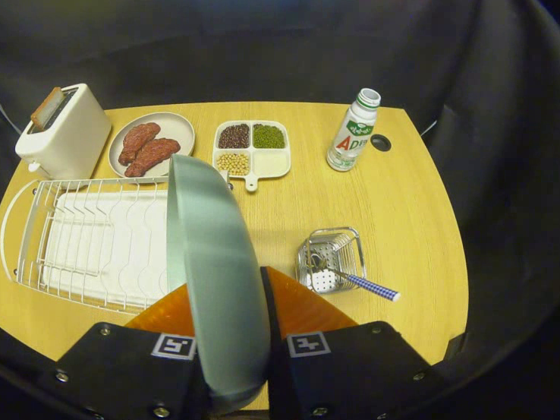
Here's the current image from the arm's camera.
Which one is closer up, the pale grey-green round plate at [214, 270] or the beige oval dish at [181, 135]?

Going with the pale grey-green round plate.

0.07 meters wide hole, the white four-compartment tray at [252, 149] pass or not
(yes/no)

no

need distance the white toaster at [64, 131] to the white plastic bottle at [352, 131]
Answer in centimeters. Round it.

Around 52 centimeters.

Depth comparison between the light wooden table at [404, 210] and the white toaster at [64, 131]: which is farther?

The light wooden table is deeper.

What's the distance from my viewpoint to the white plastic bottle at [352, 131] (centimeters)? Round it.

Around 39 centimeters.

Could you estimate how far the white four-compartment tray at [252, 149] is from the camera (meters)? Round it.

It's roughly 0.50 meters from the lens.

